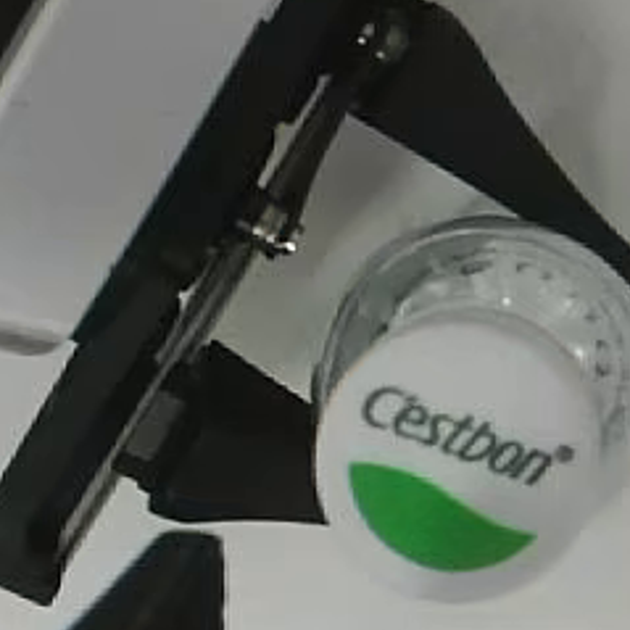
the cap at <462, 481> ↔ the bottle at <486, 388> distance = 1 cm
the cap width = 3 cm
depth of the cap = 13 cm
the bottle camera distance = 13 cm
